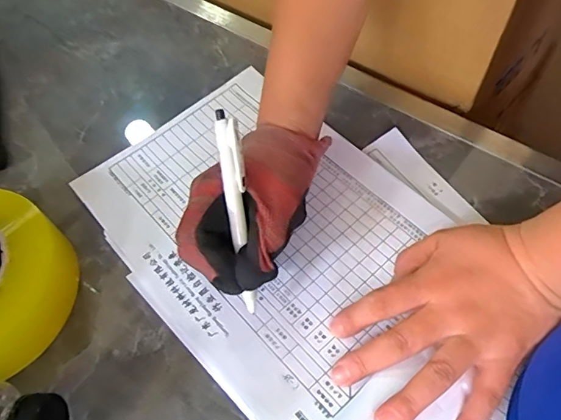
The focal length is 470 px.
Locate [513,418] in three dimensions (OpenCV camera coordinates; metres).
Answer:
(0.140, 0.126, 0.284)

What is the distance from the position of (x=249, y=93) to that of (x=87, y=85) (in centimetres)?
17.7

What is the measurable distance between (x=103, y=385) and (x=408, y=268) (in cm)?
22.3

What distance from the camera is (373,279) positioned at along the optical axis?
0.343m

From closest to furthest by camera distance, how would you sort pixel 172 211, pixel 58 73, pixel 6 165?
pixel 172 211
pixel 6 165
pixel 58 73

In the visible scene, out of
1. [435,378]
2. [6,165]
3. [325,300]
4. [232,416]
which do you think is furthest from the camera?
[6,165]

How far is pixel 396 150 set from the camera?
407 millimetres

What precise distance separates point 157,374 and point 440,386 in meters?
0.185

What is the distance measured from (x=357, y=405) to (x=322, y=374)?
30mm

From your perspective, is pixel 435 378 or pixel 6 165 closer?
pixel 435 378

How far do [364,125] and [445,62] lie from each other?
0.093 m

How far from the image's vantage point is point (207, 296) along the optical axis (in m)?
0.345

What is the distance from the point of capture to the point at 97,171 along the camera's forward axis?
408 millimetres

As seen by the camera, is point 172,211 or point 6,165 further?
point 6,165

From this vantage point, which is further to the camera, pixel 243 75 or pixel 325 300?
pixel 243 75

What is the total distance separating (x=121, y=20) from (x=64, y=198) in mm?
242

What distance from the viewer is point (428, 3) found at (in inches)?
16.11

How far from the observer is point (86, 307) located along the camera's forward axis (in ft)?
1.150

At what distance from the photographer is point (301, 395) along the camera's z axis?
11.91 inches

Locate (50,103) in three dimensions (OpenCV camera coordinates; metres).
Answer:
(-0.232, -0.107, 0.476)

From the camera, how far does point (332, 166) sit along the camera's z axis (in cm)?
39.6

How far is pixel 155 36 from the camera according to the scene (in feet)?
1.669

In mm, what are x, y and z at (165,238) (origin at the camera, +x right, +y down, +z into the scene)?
(-91, 23, 373)
